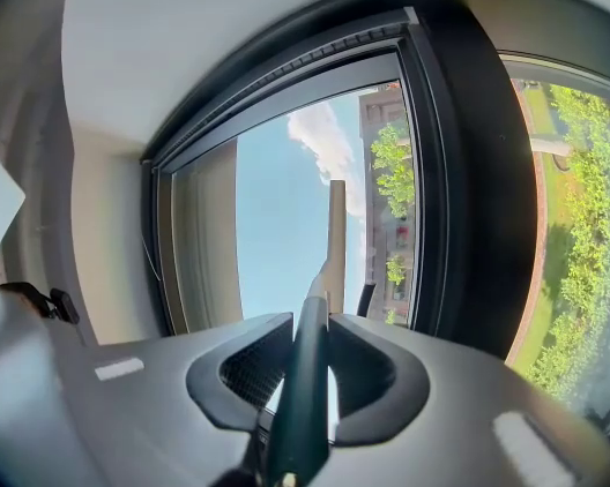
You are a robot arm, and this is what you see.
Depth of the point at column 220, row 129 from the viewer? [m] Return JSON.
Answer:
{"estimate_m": 0.278}
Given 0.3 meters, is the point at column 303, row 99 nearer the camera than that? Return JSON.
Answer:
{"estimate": true}
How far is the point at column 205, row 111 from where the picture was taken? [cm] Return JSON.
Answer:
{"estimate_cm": 23.4}
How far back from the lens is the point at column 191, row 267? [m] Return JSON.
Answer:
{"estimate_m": 0.645}
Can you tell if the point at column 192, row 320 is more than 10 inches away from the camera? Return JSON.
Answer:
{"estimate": true}
